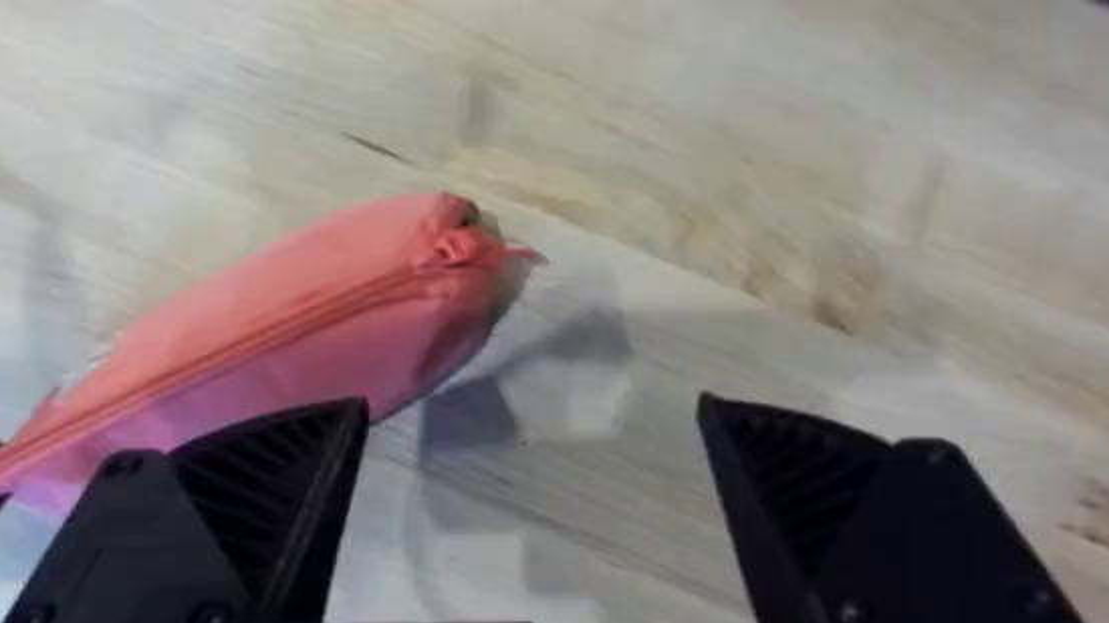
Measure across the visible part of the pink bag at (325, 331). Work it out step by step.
Physical size: about 20.5 cm
Edge pixels: (3, 493), (502, 243)
Apparent size = sqrt((502 - 3)^2 + (493 - 243)^2) = 558 px
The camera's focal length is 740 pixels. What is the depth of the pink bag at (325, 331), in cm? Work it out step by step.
Distance from the camera = focal length * physical size / apparent size = 740 * 20.5 / 558 = 27.2 cm
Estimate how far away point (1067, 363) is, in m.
0.331
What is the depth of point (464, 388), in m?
0.347
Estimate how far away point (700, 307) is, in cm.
34.0
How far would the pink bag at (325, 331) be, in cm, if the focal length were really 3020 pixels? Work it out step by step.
Distance from the camera = focal length * physical size / apparent size = 3020 * 20.5 / 558 = 110.9 cm
